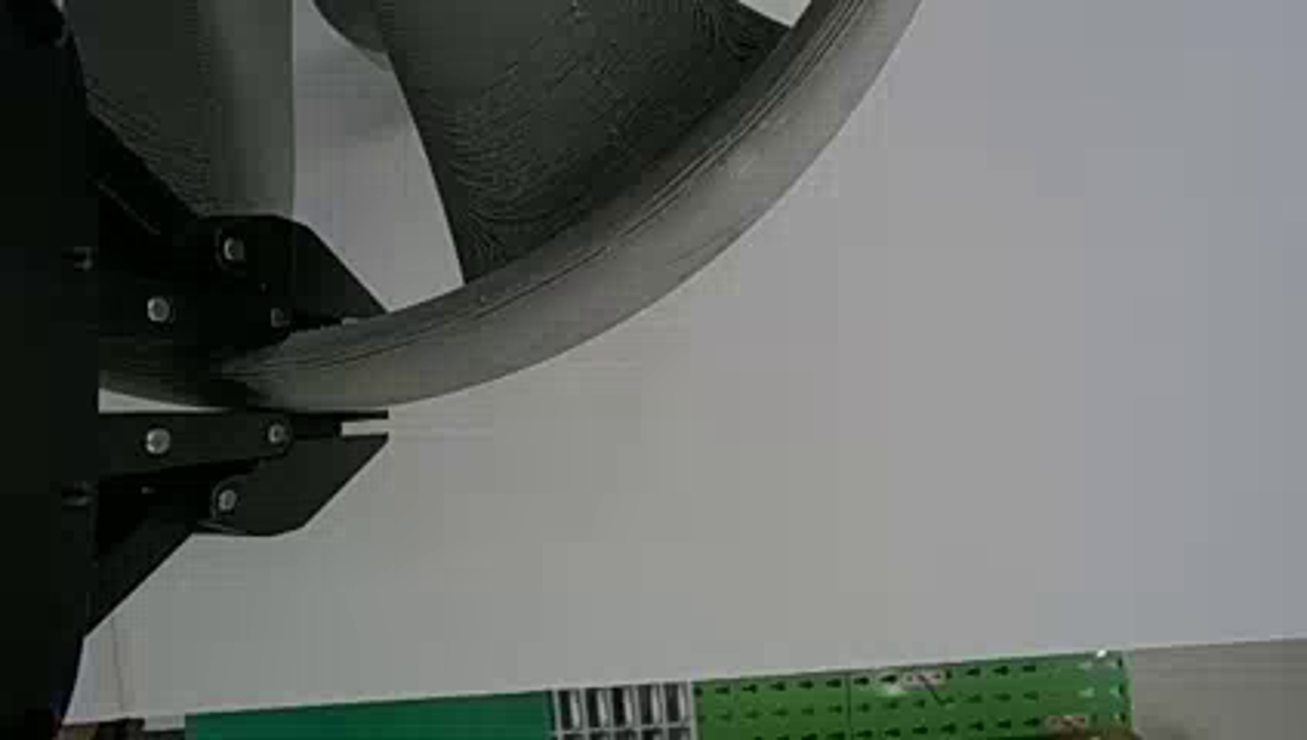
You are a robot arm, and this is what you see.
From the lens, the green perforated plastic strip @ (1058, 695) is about 116 centimetres away.
